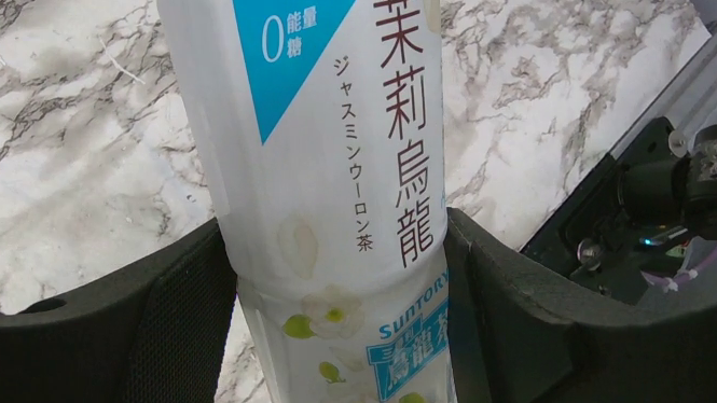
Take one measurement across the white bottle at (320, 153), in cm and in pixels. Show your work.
Real size ≈ 5.1 cm
Endpoints: (201, 157), (442, 150)
Size in pixels = √((442 − 201)² + (157 − 150)²) = 241 px
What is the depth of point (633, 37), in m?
0.512
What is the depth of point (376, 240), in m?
0.098
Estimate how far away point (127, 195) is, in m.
0.304
